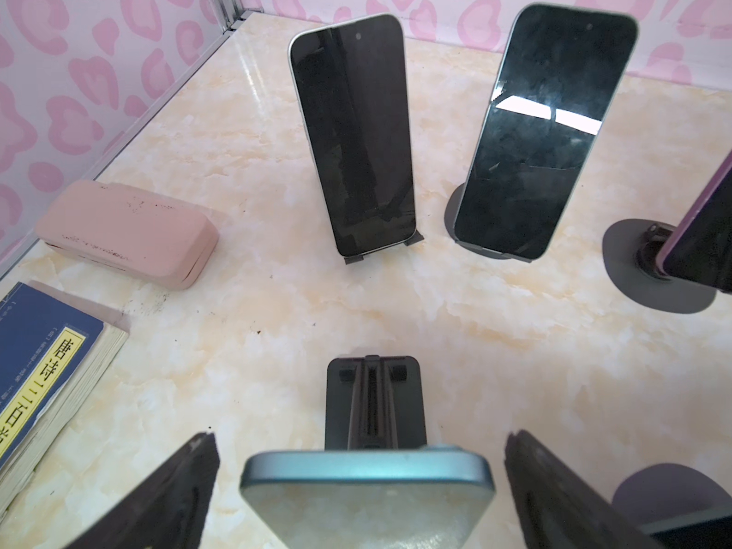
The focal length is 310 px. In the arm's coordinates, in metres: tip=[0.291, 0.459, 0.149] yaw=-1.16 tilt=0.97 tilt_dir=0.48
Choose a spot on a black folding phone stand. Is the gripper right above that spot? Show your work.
Black folding phone stand: pixel (375, 417)
Spot straight below the gripper: (355, 450)
Error right in the image ~ 0.004 m
Error up in the image ~ 0.016 m
Image right, in the arm's axes = (cos(yaw), sin(yaw)) = (cos(-1.16), sin(-1.16)) = (0.399, -0.917)
Image up, in the arm's axes = (-sin(yaw), cos(yaw)) = (0.917, 0.399)
Move = error right * image right + error up * image up = 0.004 * (0.399, -0.917) + 0.016 * (0.917, 0.399) = (0.016, 0.003) m
Goal = tip + move = (0.291, 0.459) + (0.016, 0.003) = (0.307, 0.462) m
Length of the move = sqrt(0.016**2 + 0.003**2) = 0.016 m
Lined up (within 0.02 m)? 0.016 < 0.02, so yes
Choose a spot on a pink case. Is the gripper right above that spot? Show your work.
Pink case: pixel (113, 224)
Spot straight below the gripper: (355, 450)
Error right in the image ~ -0.230 m
Error up in the image ~ 0.170 m
Image right, in the arm's axes = (cos(yaw), sin(yaw)) = (cos(-1.16), sin(-1.16)) = (0.399, -0.917)
Image up, in the arm's axes = (-sin(yaw), cos(yaw)) = (0.917, 0.399)
Move = error right * image right + error up * image up = -0.230 * (0.399, -0.917) + 0.170 * (0.917, 0.399) = (0.064, 0.279) m
Goal = tip + move = (0.291, 0.459) + (0.064, 0.279) = (0.355, 0.738) m
Length of the move = sqrt(0.064**2 + 0.279**2) = 0.286 m
Lined up (within 0.02 m)? 0.286 >= 0.02, so no
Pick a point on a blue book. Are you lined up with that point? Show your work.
Blue book: pixel (49, 355)
Spot straight below the gripper: (355, 450)
Error right in the image ~ -0.257 m
Error up in the image ~ 0.064 m
Image right, in the arm's axes = (cos(yaw), sin(yaw)) = (cos(-1.16), sin(-1.16)) = (0.399, -0.917)
Image up, in the arm's axes = (-sin(yaw), cos(yaw)) = (0.917, 0.399)
Move = error right * image right + error up * image up = -0.257 * (0.399, -0.917) + 0.064 * (0.917, 0.399) = (-0.044, 0.261) m
Goal = tip + move = (0.291, 0.459) + (-0.044, 0.261) = (0.247, 0.720) m
Length of the move = sqrt((-0.044)**2 + 0.261**2) = 0.265 m
Lined up (within 0.02 m)? 0.265 >= 0.02, so no
